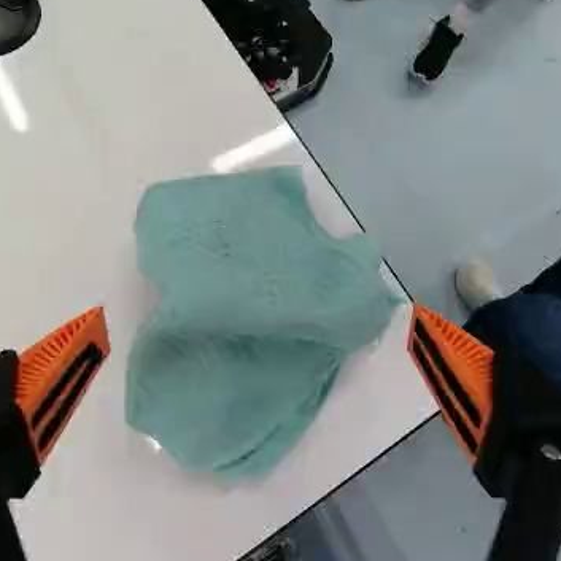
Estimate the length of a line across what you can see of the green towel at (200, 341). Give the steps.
Physical size ≈ 19.4 cm
Opposite edges: (134, 426), (308, 206)
Apparent size = √((308 - 134)² + (426 - 206)²) = 280 px
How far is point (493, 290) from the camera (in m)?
1.049
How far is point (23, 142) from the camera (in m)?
0.330
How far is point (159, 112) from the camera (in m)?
0.346
